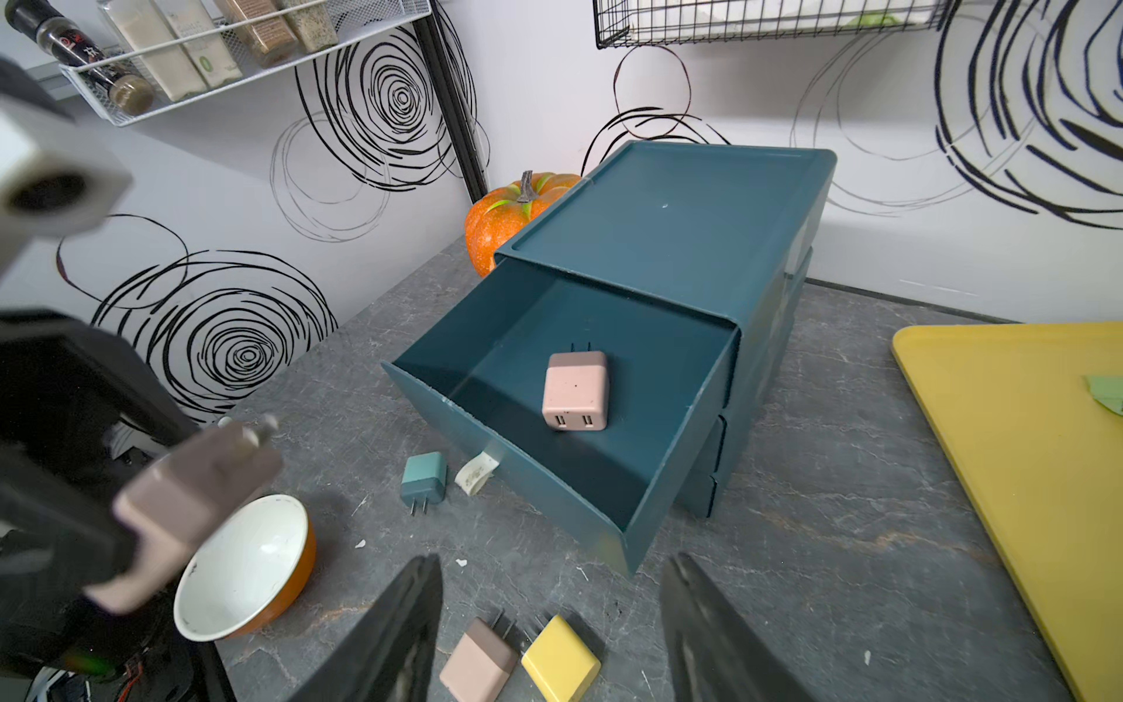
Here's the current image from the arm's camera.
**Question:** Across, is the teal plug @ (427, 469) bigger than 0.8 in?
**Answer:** yes

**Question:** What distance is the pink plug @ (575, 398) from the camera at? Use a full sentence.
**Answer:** The pink plug @ (575, 398) sits 9.8 in from the camera.

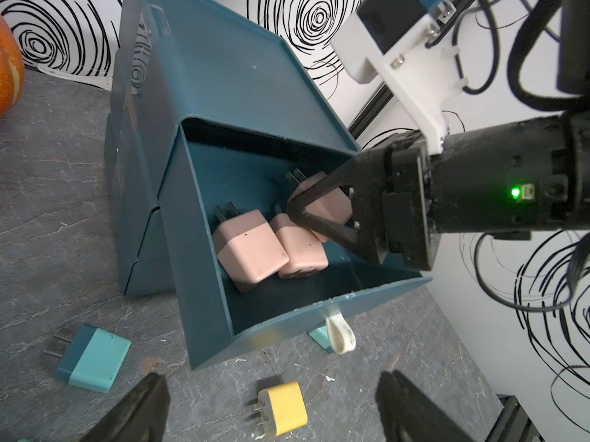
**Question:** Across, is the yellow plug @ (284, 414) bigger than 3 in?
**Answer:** no

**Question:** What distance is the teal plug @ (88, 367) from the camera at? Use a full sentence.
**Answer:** The teal plug @ (88, 367) sits 9.0 in from the camera.

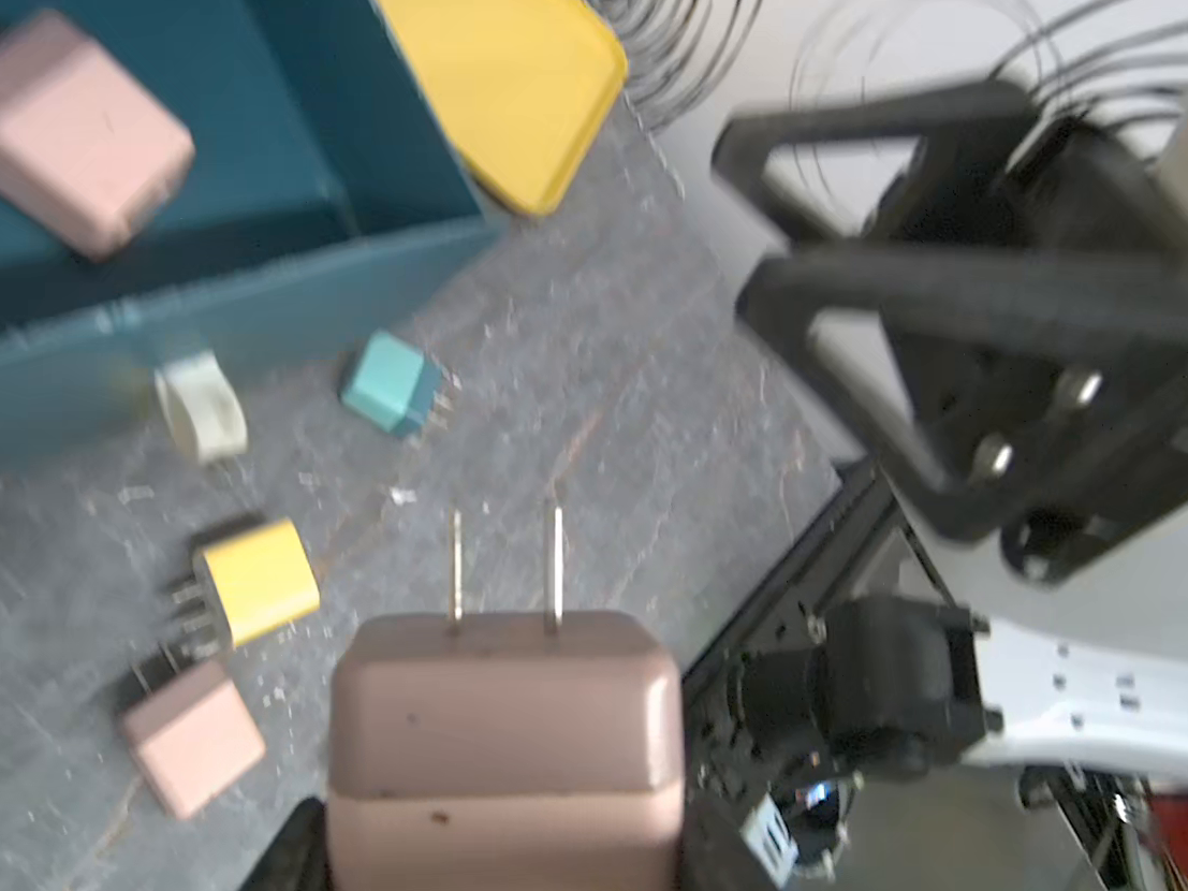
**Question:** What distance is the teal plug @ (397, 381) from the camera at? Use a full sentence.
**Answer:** The teal plug @ (397, 381) sits 15.8 in from the camera.

